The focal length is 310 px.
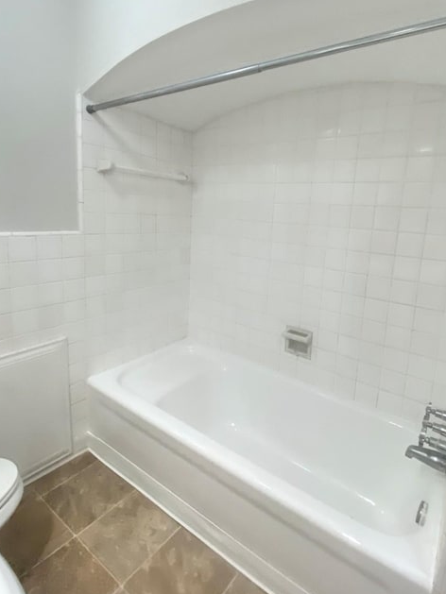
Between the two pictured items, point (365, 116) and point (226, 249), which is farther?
point (226, 249)

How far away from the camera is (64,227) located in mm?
1602

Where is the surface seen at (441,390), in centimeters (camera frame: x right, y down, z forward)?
(101, 42, 145)

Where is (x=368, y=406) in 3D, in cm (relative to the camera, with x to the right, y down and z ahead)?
(76, 55, 167)

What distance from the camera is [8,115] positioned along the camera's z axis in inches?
51.8

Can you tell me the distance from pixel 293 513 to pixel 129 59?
5.92ft

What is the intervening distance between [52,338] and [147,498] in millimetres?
904

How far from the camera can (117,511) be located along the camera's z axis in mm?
1604

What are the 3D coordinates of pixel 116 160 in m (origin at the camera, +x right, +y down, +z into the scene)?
(-0.58, -0.77, 1.69)

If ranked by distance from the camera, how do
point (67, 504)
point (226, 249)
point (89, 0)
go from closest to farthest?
1. point (89, 0)
2. point (67, 504)
3. point (226, 249)

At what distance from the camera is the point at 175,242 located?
2124mm

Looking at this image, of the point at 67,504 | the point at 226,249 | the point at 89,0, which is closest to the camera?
the point at 89,0

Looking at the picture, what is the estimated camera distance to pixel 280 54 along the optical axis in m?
1.14

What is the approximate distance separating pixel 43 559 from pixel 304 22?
7.23 feet

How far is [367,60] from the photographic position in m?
1.15

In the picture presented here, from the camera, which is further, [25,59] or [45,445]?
[45,445]

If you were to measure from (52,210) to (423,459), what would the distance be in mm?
1875

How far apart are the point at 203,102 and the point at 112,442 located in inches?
75.4

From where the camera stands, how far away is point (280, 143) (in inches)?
66.3

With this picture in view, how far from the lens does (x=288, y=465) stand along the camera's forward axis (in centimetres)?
180

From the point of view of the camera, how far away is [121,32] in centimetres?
119

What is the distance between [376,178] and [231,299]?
1.13 meters

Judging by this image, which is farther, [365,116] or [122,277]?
[122,277]
